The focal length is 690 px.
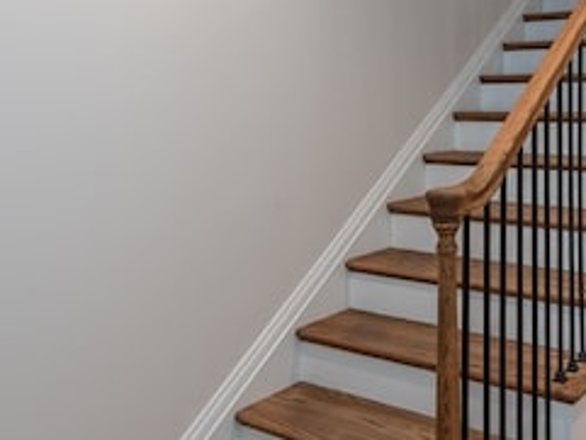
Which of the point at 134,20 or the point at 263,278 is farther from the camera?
the point at 263,278

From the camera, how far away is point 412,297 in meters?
2.41

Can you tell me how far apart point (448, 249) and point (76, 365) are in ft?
3.53

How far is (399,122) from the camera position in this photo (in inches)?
109

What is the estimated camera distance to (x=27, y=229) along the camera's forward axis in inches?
73.5

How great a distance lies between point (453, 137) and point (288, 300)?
1075mm

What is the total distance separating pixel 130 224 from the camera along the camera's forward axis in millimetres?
2048

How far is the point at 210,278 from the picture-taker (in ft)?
7.35

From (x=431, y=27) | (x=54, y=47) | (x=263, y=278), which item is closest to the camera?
(x=54, y=47)

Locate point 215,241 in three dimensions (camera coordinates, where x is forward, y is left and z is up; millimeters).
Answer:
(2237, 208, -57)

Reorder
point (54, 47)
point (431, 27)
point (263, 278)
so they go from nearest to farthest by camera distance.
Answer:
point (54, 47)
point (263, 278)
point (431, 27)

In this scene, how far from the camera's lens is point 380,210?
2705 mm

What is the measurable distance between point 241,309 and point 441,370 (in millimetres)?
1027

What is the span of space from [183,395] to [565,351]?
1107 millimetres

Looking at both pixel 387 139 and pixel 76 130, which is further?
pixel 387 139

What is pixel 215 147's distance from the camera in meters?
2.20

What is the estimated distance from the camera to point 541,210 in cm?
243

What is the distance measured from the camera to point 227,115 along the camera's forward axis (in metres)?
2.21

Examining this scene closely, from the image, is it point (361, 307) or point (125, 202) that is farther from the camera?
point (361, 307)

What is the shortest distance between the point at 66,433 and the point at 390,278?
1.02 meters

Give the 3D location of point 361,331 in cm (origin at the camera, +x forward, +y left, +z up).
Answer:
(238, -24, -37)

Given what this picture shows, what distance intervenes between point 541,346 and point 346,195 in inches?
36.2

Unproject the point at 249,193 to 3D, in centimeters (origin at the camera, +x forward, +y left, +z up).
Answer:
(230, 12, 9)
